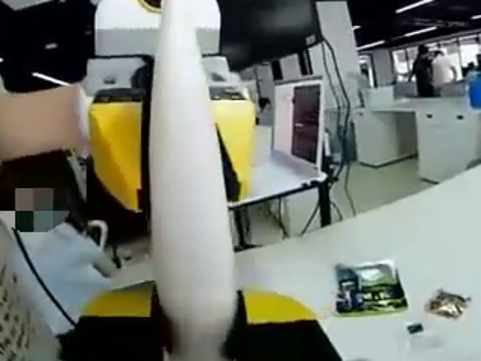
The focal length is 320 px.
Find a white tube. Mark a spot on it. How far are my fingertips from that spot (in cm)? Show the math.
Where the fingertips would meet: pixel (231, 277), depth ≈ 12.8 cm
White tube: pixel (193, 252), depth ≈ 8.6 cm
Ahead = object depth - fingertip depth = 8.6 - 12.8 = -4.2 cm
Right of the fingertips ≈ -1.4 cm
Down from the fingertips ≈ -2.6 cm
Distance = √(ahead² + right² + down²) = √((-4.2)² + (-1.4)² + (-2.6)²) = 5.1 cm
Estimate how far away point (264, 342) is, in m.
0.075
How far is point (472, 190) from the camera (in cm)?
68.9
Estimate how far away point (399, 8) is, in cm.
445.8
